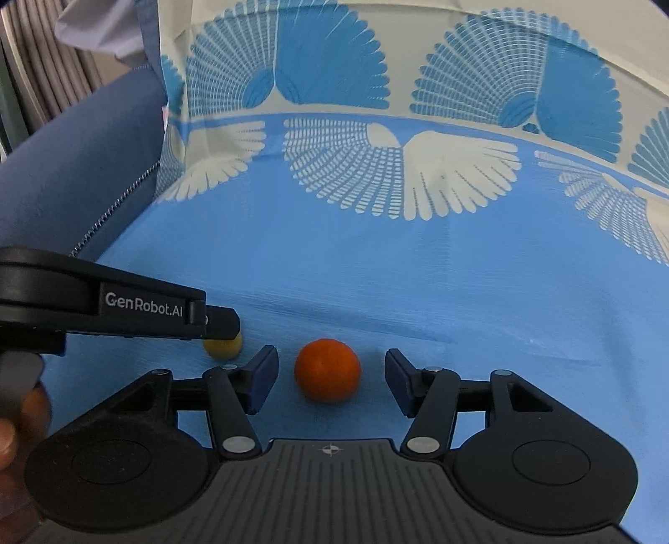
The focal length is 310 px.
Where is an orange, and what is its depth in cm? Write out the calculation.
Location: (328, 370)
Opposite edges: (294, 365), (360, 375)
Span in pixels = sqrt((360 - 294)^2 + (375 - 365)^2) = 67 px
True span: about 3.7 cm
Distance from the camera = focal length * true span / span in pixels = 310 * 3.7 / 67 = 17.1 cm
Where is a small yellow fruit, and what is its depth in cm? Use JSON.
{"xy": [221, 350], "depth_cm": 18.5}
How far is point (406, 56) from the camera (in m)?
0.27
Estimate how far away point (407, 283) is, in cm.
21.5
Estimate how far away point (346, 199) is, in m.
0.28
